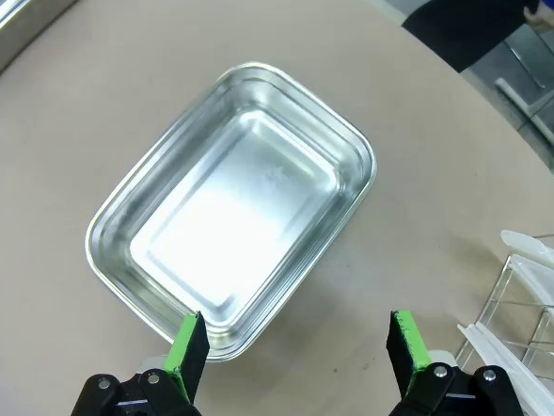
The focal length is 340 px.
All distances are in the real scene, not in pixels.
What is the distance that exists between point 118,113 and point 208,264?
0.501 ft

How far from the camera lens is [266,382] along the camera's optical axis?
24.0cm

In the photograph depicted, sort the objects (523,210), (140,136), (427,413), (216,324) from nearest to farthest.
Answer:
1. (427,413)
2. (216,324)
3. (140,136)
4. (523,210)

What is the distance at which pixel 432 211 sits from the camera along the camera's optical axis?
0.283 metres

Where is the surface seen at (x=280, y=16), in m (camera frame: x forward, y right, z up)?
(0.304, 0.004, 0.191)

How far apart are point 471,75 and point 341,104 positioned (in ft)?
4.930

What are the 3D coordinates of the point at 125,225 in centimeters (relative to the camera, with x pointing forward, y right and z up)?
(23.7, -11.3, -1.3)

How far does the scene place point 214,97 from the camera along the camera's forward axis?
227 mm

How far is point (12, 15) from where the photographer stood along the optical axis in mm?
223

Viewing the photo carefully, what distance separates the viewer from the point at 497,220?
0.290 m

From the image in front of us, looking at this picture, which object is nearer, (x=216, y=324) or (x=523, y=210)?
(x=216, y=324)

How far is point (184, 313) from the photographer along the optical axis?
0.242 m

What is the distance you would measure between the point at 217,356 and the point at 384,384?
0.149m

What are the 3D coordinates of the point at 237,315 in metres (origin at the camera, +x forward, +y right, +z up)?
(0.245, -0.029, -0.080)

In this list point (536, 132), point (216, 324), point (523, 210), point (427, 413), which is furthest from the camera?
point (536, 132)

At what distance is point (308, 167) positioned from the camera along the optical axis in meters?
0.274

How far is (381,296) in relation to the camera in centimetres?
26.3

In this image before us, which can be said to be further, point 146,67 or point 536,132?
point 536,132

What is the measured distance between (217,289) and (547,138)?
6.355 ft

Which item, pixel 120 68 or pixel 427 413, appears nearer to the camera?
pixel 427 413

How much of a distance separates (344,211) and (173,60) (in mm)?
202

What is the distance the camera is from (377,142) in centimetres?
28.8

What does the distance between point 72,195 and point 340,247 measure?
22.6cm
